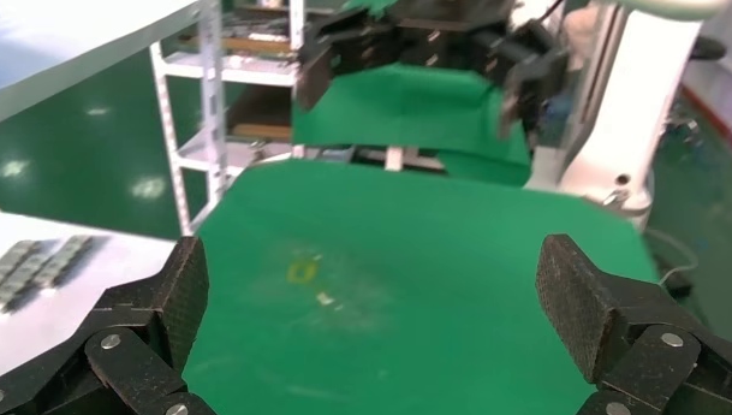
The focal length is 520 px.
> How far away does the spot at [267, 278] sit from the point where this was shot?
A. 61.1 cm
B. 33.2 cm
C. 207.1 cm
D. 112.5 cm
A
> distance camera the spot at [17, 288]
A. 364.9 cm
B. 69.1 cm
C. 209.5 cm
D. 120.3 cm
B
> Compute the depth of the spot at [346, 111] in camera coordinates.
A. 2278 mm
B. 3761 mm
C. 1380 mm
C
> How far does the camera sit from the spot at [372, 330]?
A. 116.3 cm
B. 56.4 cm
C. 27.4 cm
B
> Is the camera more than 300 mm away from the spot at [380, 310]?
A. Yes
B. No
A
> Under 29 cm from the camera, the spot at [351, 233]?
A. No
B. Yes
A
